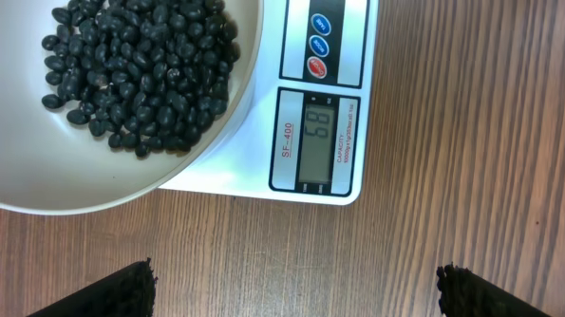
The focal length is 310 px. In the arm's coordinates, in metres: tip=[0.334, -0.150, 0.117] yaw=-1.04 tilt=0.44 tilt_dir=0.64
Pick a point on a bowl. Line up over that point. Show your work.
Bowl: pixel (66, 177)
Going straight down, the gripper lands at: (312, 216)
Gap right in the image ≈ -0.126 m
Gap up in the image ≈ 0.028 m
Image right, in the arm's axes = (cos(yaw), sin(yaw)) = (cos(-1.04), sin(-1.04)) = (0.506, -0.862)
Image up, in the arm's axes = (-sin(yaw), cos(yaw)) = (0.862, 0.506)
Move = gap right × image right + gap up × image up = -0.126 × (0.506, -0.862) + 0.028 × (0.862, 0.506) = (-0.040, 0.123) m
Target = tip + move = (0.334, -0.150) + (-0.040, 0.123) = (0.294, -0.027) m
Distance to move = √((-0.040)² + 0.123²) = 0.129 m
Lined up before the move (within 0.02 m)? 0.129 ≥ 0.02, so no
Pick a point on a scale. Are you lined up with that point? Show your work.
Scale: pixel (286, 156)
Going straight down, the gripper lands at: (312, 216)
Gap right in the image ≈ -0.017 m
Gap up in the image ≈ 0.042 m
Image right, in the arm's axes = (cos(yaw), sin(yaw)) = (cos(-1.04), sin(-1.04)) = (0.506, -0.862)
Image up, in the arm's axes = (-sin(yaw), cos(yaw)) = (0.862, 0.506)
Move = gap right × image right + gap up × image up = -0.017 × (0.506, -0.862) + 0.042 × (0.862, 0.506) = (0.028, 0.036) m
Target = tip + move = (0.334, -0.150) + (0.028, 0.036) = (0.362, -0.114) m
Distance to move = √(0.028² + 0.036²) = 0.046 m
Lined up (within 0.02 m)? 0.046 ≥ 0.02, so no
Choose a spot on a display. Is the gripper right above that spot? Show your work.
Display: pixel (315, 157)
Going straight down, the gripper lands at: (312, 216)
Gap right in the image ≈ 0.002 m
Gap up in the image ≈ 0.042 m
Image right, in the arm's axes = (cos(yaw), sin(yaw)) = (cos(-1.04), sin(-1.04)) = (0.506, -0.862)
Image up, in the arm's axes = (-sin(yaw), cos(yaw)) = (0.862, 0.506)
Move = gap right × image right + gap up × image up = 0.002 × (0.506, -0.862) + 0.042 × (0.862, 0.506) = (0.037, 0.020) m
Target = tip + move = (0.334, -0.150) + (0.037, 0.020) = (0.371, -0.130) m
Distance to move = √(0.037² + 0.020²) = 0.042 m
Lined up (within 0.02 m)? 0.042 ≥ 0.02, so no
